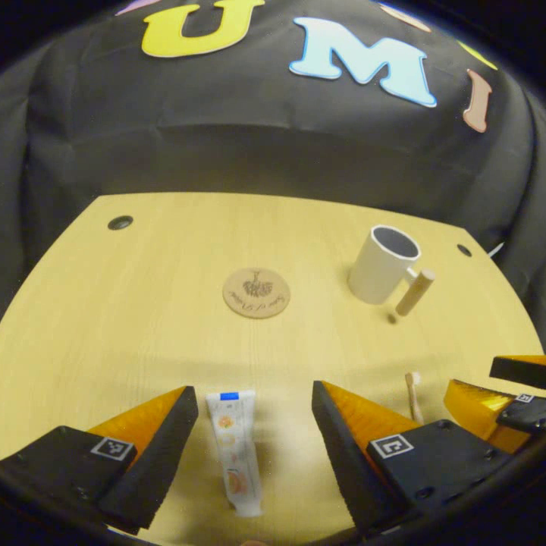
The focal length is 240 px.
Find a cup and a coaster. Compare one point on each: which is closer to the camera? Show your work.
Cup: pixel (390, 252), depth ~ 27.6 cm
Coaster: pixel (255, 287), depth ~ 36.3 cm
Compare the depths: 27.6 < 36.3
Closer: cup
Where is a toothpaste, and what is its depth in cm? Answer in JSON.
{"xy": [228, 404], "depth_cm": 21.7}
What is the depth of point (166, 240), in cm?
44.3
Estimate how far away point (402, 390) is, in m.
0.239
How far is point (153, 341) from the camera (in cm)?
27.8
